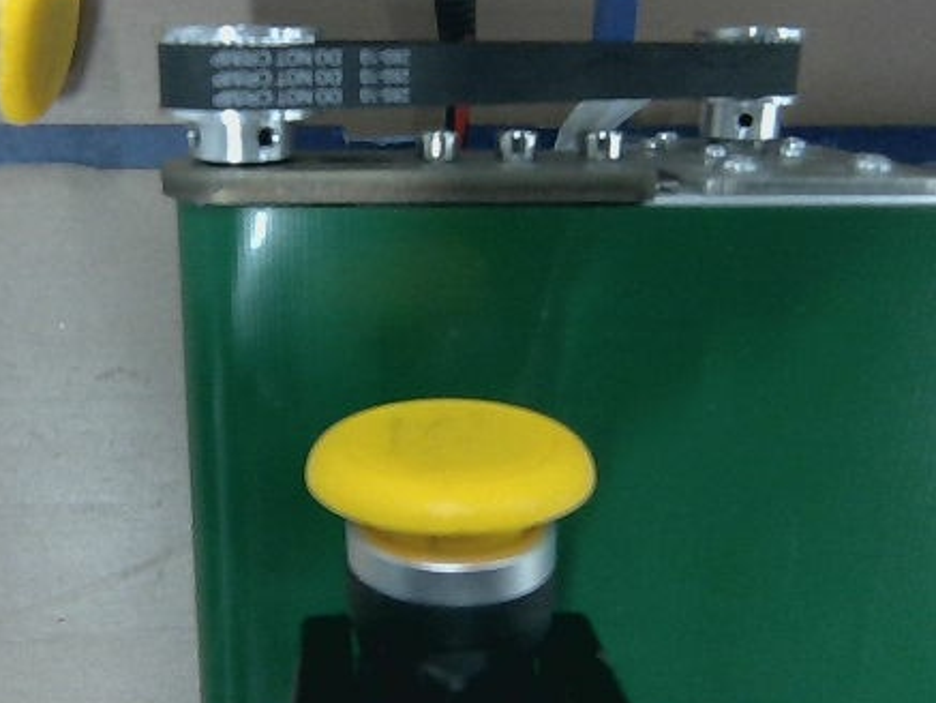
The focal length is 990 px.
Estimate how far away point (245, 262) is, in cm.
16.5
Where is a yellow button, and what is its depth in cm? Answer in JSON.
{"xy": [442, 466], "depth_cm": 13.4}
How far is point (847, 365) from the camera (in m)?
0.181
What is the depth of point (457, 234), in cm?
16.5
